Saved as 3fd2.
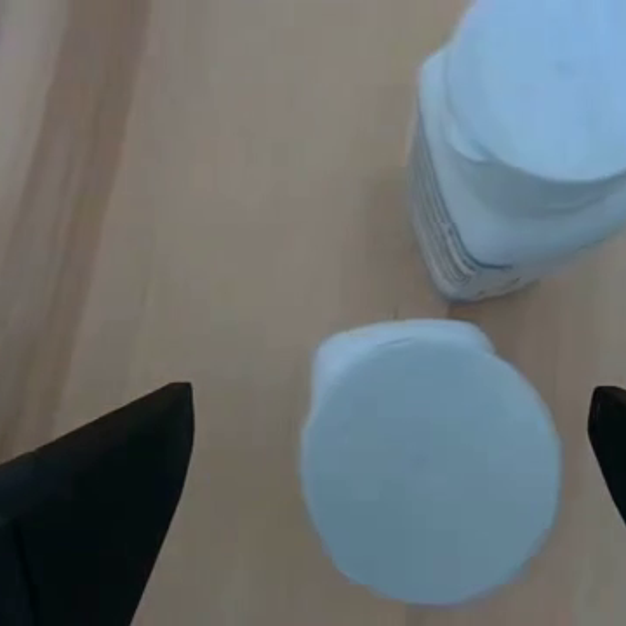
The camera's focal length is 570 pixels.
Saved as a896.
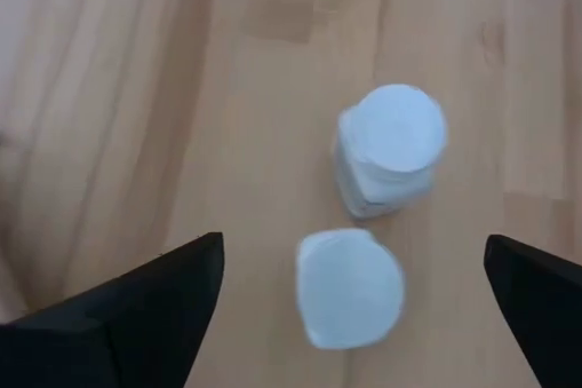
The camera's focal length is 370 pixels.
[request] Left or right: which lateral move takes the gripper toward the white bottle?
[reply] right
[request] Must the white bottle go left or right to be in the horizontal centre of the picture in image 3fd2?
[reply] left
